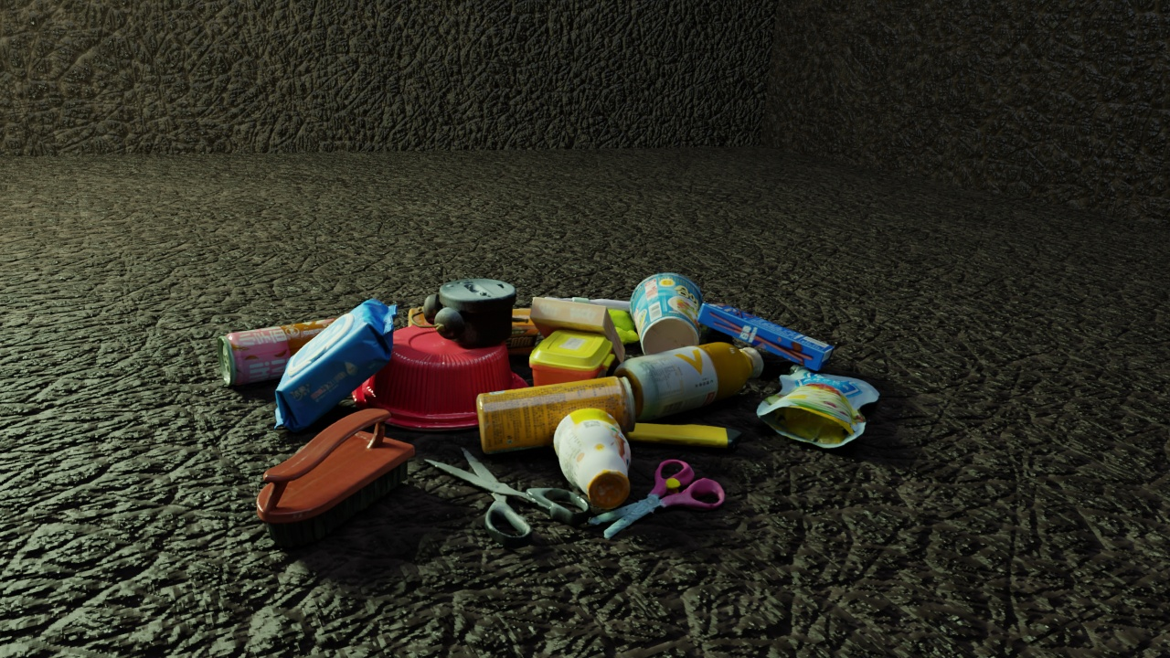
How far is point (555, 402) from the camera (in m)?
0.771
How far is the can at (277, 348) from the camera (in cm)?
94.3
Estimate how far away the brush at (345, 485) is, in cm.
67.8
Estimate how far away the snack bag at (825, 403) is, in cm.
92.0
